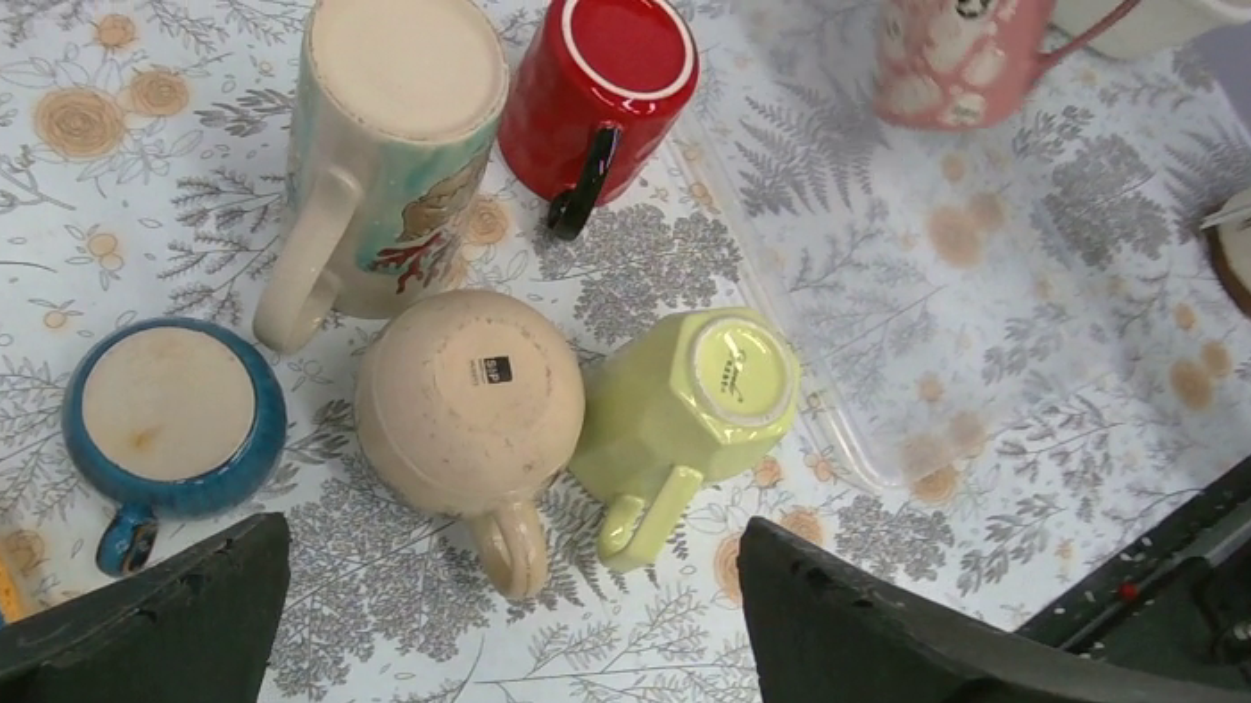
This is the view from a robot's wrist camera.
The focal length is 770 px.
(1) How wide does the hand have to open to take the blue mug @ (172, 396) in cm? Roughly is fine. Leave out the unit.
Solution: 8
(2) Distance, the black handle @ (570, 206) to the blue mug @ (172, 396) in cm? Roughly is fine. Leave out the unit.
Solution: 21
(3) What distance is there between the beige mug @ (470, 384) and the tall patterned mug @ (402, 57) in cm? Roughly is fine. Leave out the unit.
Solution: 12
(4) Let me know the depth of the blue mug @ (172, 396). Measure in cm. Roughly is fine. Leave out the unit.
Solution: 29
